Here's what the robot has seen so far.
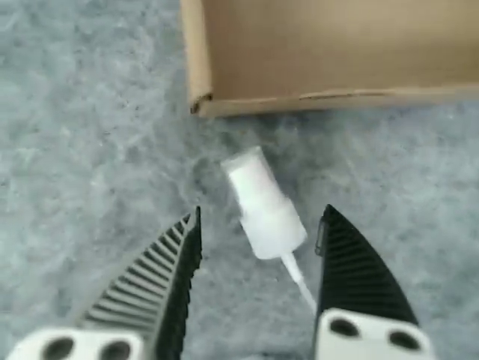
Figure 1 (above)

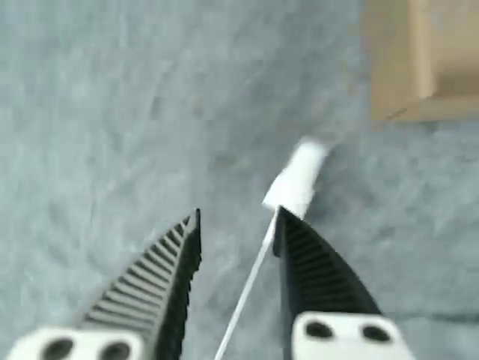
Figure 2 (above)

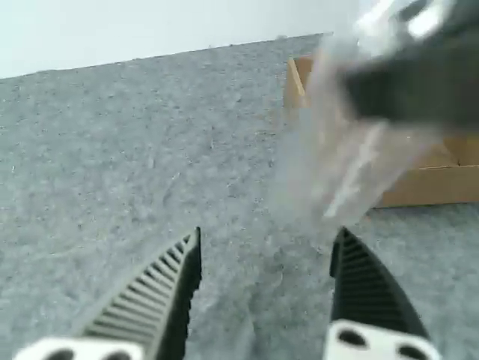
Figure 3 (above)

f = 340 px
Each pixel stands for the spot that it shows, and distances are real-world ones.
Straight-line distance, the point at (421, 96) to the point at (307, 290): 7.0 in.
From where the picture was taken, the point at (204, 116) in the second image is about 8.3 in away.
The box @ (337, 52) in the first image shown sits 6.1 in from the camera.
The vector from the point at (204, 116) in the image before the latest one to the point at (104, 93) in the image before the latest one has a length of 2.7 in.
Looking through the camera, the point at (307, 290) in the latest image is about 9.1 in away.
